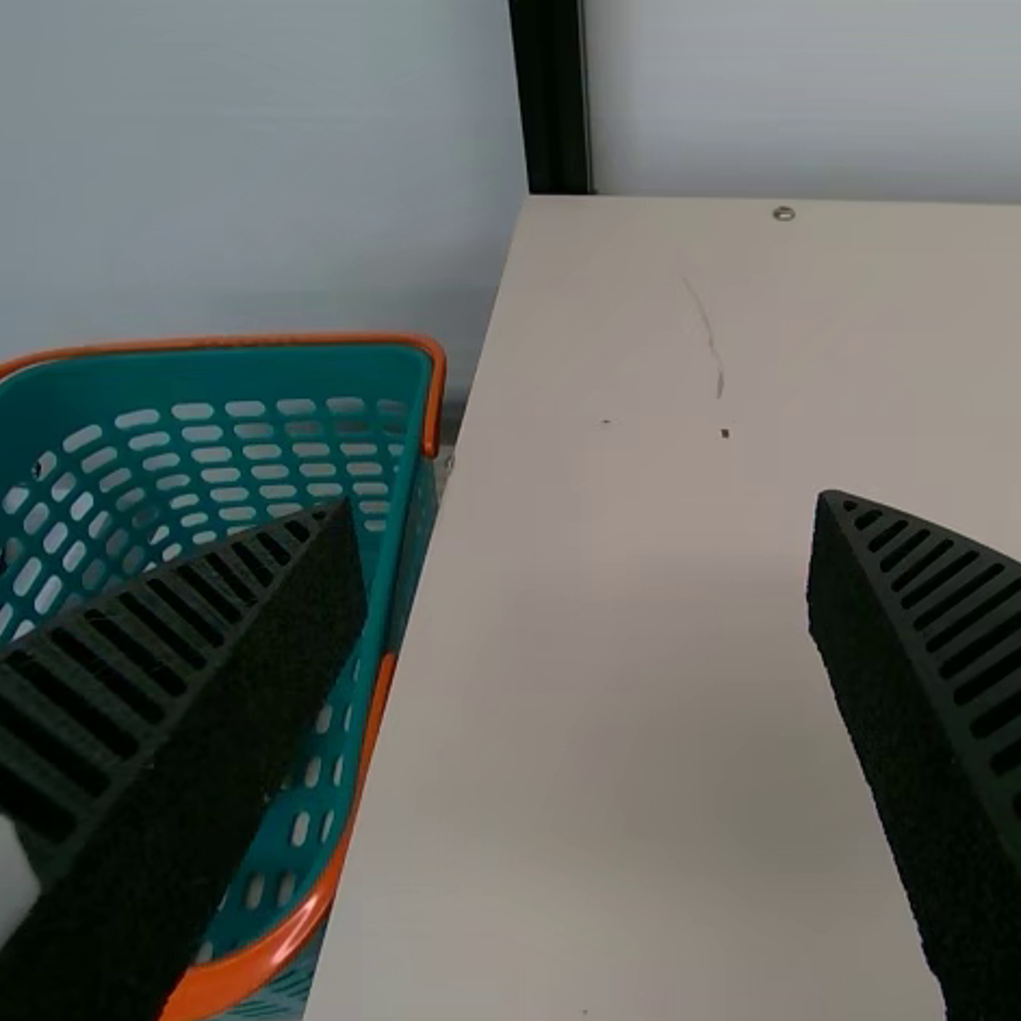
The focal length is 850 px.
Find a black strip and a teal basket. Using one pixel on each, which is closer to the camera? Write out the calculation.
Black strip: at (549, 42), depth ≈ 48.8 cm
Teal basket: at (111, 460), depth ≈ 55.5 cm
Comparison: 48.8 < 55.5
Answer: black strip
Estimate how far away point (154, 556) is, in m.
0.599
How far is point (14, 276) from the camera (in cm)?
68.1
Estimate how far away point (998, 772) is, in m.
0.081
